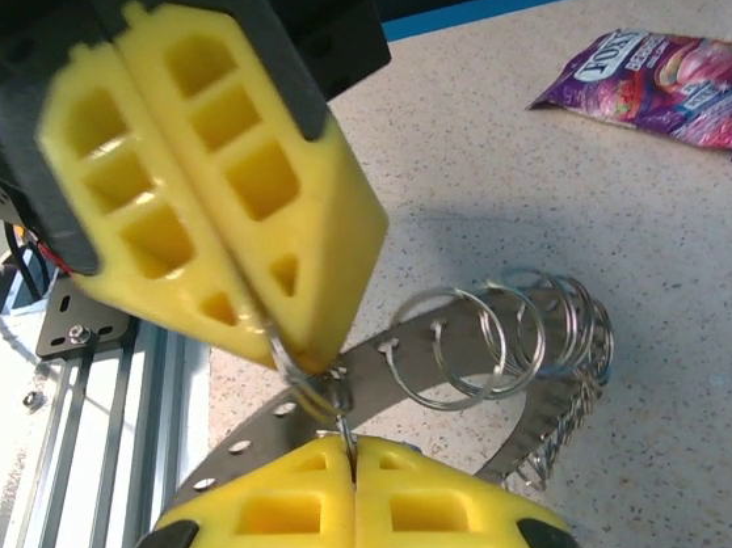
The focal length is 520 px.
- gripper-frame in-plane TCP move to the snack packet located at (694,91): right by 10.0 inches, up by 1.1 inches
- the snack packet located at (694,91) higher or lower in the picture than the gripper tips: higher
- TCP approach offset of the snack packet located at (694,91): 13.1 inches
